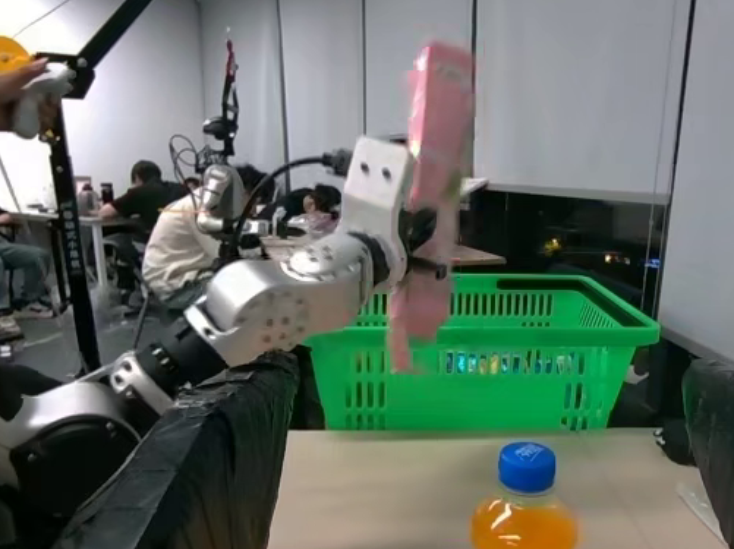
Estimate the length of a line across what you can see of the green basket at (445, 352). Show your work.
Actual size ≈ 34.4 cm
Edges: (314, 352), (633, 352)
Size in the image = 633 − 314 = 319 px
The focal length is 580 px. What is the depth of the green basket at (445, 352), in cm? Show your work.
Distance from the camera = focal length × actual size / size in the image = 580 × 34.4 / 319 = 62.5 cm
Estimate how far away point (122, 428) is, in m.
0.32
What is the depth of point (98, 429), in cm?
31.3
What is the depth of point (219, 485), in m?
0.07
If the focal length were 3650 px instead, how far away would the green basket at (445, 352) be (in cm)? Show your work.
Distance from the camera = focal length × actual size / size in the image = 3650 × 34.4 / 319 = 393.6 cm
